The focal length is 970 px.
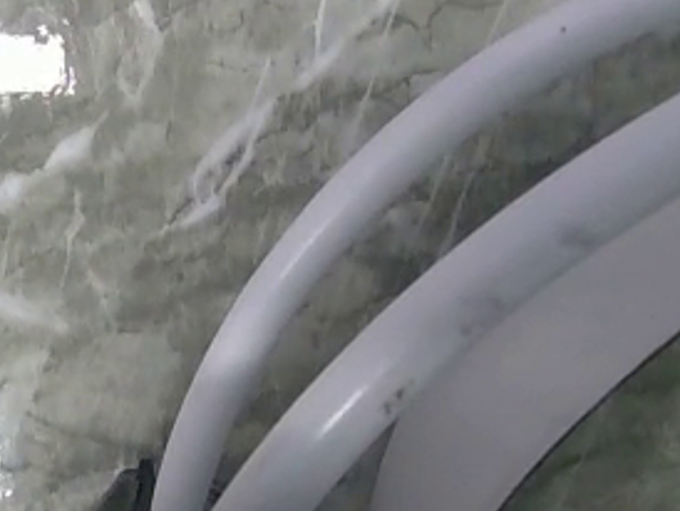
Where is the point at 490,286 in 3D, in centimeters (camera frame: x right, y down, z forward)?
(1.0, 0.2, 6.9)

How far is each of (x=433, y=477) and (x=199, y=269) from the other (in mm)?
55

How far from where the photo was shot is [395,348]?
7.0 centimetres

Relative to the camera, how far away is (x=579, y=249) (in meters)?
0.069

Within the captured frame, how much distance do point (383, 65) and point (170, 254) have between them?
0.135 ft

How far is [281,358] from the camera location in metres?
0.149

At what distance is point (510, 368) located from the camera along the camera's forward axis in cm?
9.6

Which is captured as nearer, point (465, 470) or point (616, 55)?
point (465, 470)

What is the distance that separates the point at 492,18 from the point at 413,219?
0.100ft

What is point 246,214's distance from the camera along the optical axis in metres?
0.146

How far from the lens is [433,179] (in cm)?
14.9

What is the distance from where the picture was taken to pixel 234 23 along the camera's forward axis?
0.467ft

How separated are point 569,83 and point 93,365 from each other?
8.2 centimetres

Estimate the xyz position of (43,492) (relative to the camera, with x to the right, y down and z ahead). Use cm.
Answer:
(-4.6, 3.7, 14.5)

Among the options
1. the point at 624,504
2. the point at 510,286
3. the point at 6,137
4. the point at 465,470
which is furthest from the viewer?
the point at 624,504

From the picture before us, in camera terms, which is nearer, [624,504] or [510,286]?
[510,286]

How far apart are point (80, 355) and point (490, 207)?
2.58 inches

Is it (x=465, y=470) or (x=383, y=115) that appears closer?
(x=465, y=470)

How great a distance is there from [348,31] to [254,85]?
0.61 inches

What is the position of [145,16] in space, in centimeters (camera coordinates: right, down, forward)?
(-2.8, -3.4, 14.0)

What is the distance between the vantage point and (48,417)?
14.4 cm

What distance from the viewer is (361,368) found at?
0.070m

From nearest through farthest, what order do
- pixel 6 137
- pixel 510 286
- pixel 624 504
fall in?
pixel 510 286
pixel 6 137
pixel 624 504
